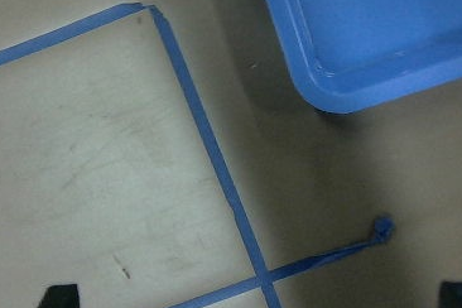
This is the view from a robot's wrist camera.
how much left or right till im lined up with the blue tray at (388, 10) Right: 11.6cm
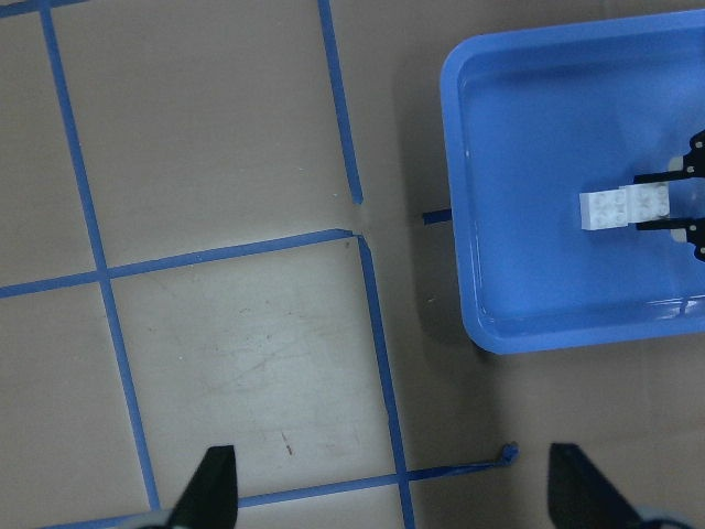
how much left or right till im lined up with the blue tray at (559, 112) Right: 16.7cm
